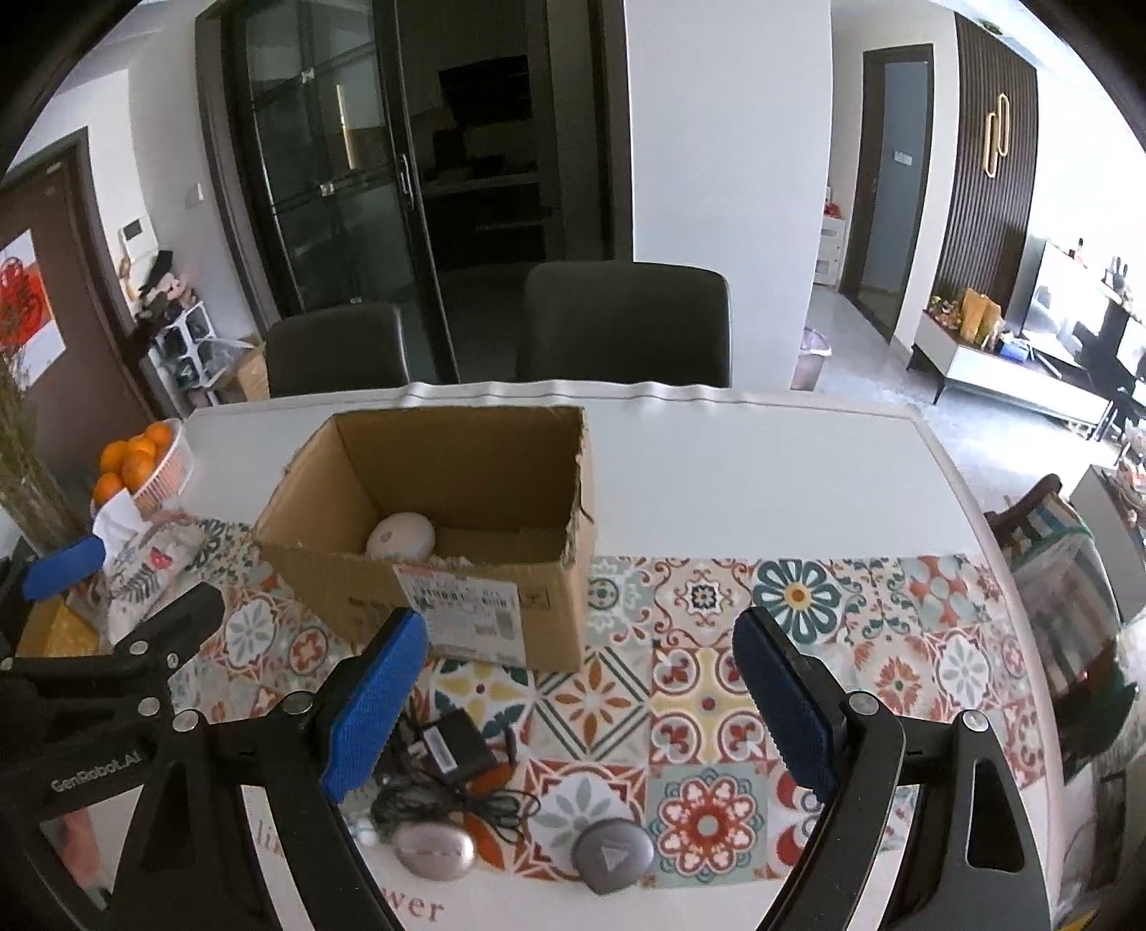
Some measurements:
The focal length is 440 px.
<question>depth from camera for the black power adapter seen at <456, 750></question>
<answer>26.7 cm</answer>
